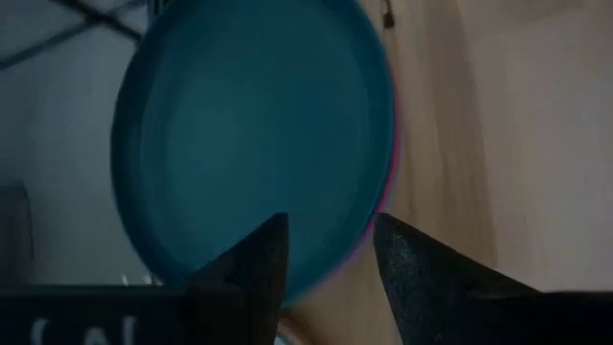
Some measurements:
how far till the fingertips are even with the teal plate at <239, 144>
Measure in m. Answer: Approx. 0.108 meters.
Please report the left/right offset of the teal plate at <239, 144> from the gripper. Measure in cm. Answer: Left 5.7 centimeters.
